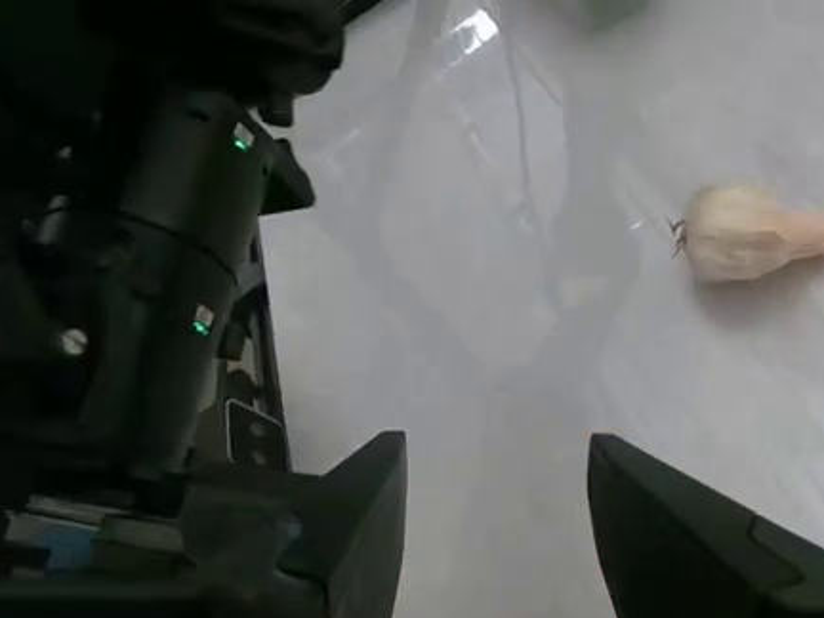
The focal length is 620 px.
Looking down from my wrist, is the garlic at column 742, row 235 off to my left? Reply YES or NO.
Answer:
NO
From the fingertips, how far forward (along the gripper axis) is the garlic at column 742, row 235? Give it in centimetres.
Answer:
About 14.6 cm along the axis.
